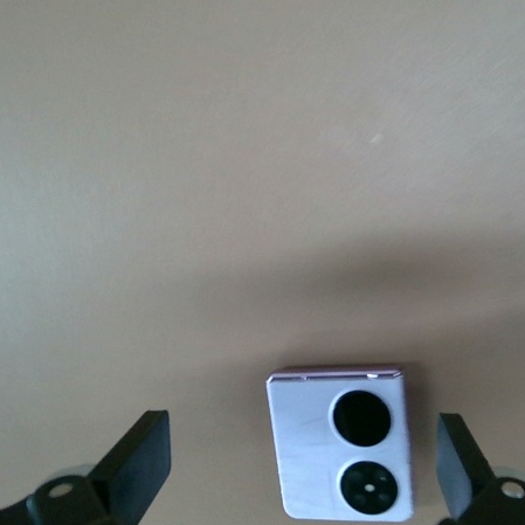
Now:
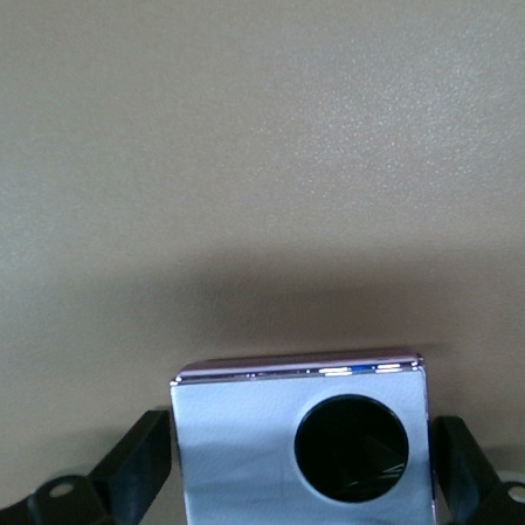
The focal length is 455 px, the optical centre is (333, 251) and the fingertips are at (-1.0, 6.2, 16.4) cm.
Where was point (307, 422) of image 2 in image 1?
[338, 403]
